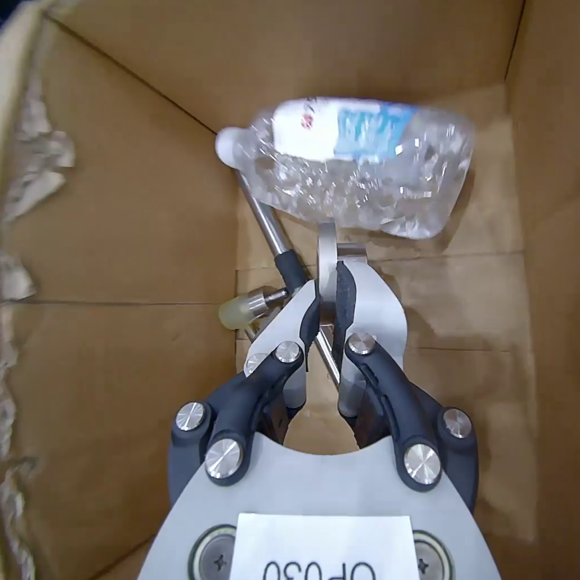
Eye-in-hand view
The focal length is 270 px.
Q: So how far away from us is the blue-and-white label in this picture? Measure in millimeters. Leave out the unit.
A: 150
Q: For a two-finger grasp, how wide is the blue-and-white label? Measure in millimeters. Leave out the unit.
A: 34
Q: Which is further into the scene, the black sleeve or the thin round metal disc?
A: black sleeve
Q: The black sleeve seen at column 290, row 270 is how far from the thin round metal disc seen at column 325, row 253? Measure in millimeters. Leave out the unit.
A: 87
